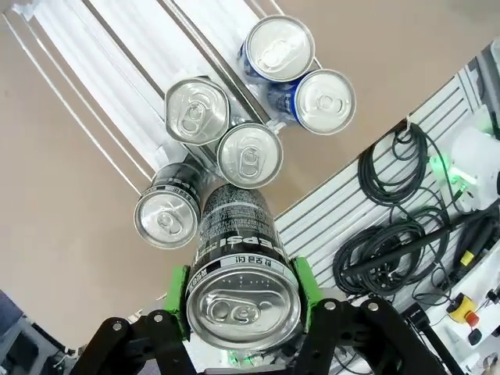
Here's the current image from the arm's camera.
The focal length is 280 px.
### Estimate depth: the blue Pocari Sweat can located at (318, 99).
8.0 in

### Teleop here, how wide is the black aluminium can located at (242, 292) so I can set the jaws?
1.9 in

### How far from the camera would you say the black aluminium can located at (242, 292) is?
4.7 in

